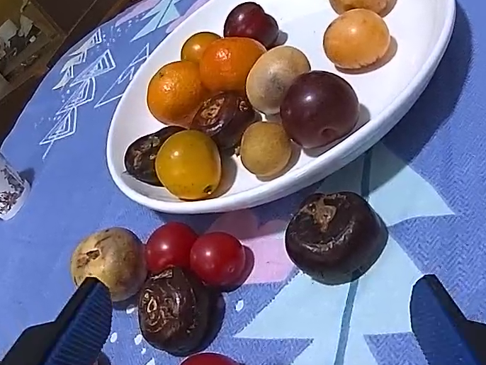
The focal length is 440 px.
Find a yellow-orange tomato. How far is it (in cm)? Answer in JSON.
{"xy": [188, 164], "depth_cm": 22.8}
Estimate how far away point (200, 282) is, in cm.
20.1
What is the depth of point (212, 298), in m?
0.211
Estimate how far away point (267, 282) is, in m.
0.202
